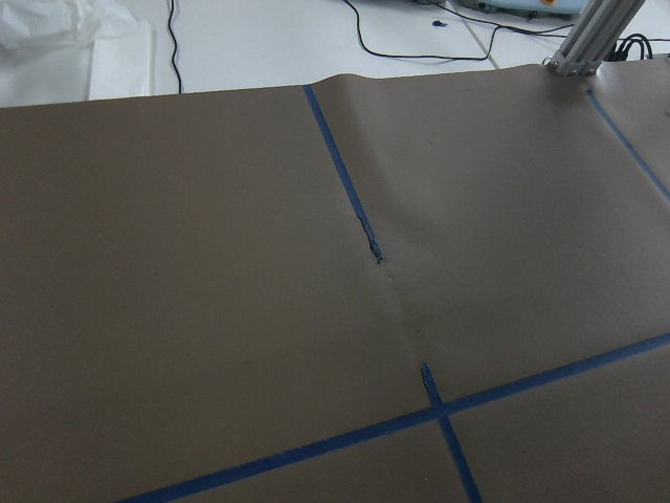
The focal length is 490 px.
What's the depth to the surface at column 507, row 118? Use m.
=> 0.613 metres.
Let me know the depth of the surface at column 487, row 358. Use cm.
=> 43.6 centimetres.
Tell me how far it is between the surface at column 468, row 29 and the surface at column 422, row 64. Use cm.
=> 15.4 centimetres.
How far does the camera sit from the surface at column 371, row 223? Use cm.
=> 49.0 centimetres.
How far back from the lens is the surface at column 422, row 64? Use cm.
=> 81.7 centimetres.
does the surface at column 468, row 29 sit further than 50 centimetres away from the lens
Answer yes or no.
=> Yes.
